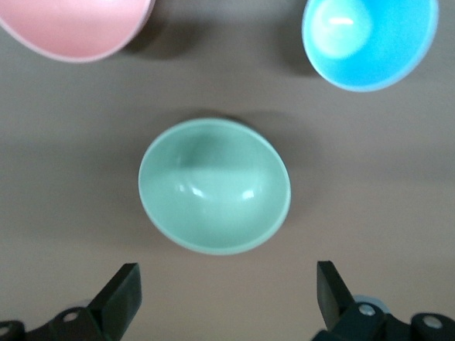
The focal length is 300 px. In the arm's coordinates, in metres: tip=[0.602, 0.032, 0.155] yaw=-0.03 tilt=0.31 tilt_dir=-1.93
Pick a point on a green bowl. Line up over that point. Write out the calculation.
Green bowl: at (215, 184)
Spot straight below the gripper: (251, 160)
Gap right in the image ≈ -0.039 m
Gap up in the image ≈ -0.032 m
Image right, in the arm's axes = (cos(yaw), sin(yaw)) = (cos(-0.03), sin(-0.03)) = (1.000, -0.030)
Image up, in the arm's axes = (-sin(yaw), cos(yaw)) = (0.030, 1.000)
Move = gap right · image right + gap up · image up = -0.039 · (1.000, -0.030) + (-0.032) · (0.030, 1.000) = (-0.040, -0.031) m
Goal = tip + move = (0.602, 0.032) + (-0.040, -0.031) = (0.562, 0.001) m
Length of the move = √((-0.040)² + (-0.031)²) = 0.051 m
Already lined up (within 0.02 m)? 0.051 ≥ 0.02, so no
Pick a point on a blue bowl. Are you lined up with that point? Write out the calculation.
Blue bowl: at (370, 22)
Spot straight below the gripper: (251, 160)
Gap right in the image ≈ 0.098 m
Gap up in the image ≈ 0.124 m
Image right, in the arm's axes = (cos(yaw), sin(yaw)) = (cos(-0.03), sin(-0.03)) = (1.000, -0.030)
Image up, in the arm's axes = (-sin(yaw), cos(yaw)) = (0.030, 1.000)
Move = gap right · image right + gap up · image up = 0.098 · (1.000, -0.030) + 0.124 · (0.030, 1.000) = (0.102, 0.121) m
Goal = tip + move = (0.602, 0.032) + (0.102, 0.121) = (0.704, 0.153) m
Length of the move = √(0.102² + 0.121²) = 0.158 m
Lined up (within 0.02 m)? 0.158 ≥ 0.02, so no
